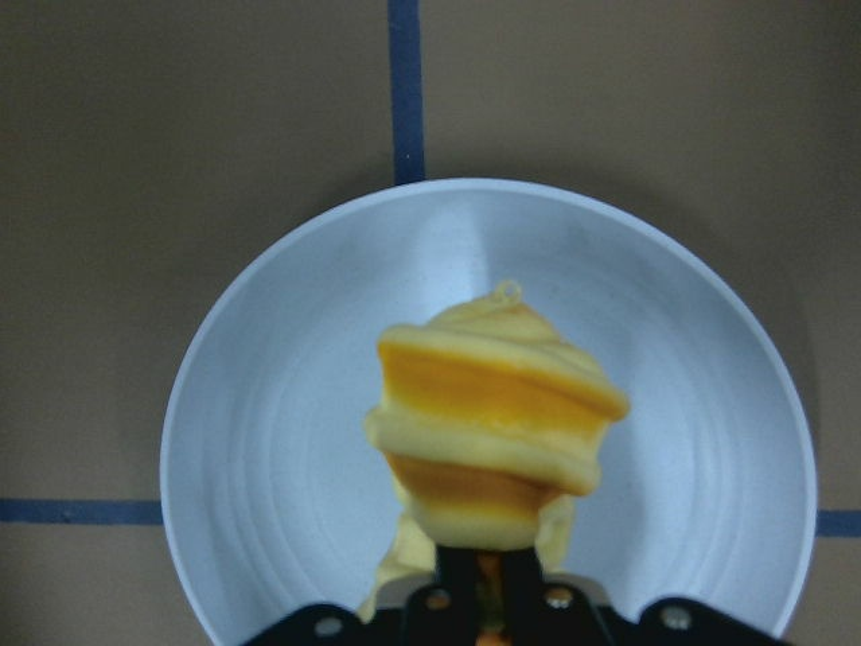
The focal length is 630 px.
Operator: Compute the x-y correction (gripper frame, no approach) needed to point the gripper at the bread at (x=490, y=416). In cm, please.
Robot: 0.1 right / 4.0 up
